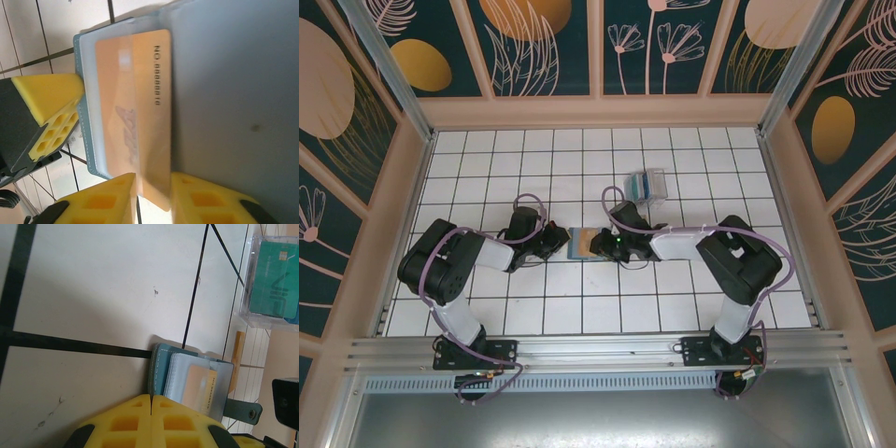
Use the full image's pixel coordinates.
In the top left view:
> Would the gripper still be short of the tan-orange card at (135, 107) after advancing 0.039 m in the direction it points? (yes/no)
no
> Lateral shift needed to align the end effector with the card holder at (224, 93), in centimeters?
right 2.7
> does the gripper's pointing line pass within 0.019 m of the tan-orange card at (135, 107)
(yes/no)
no
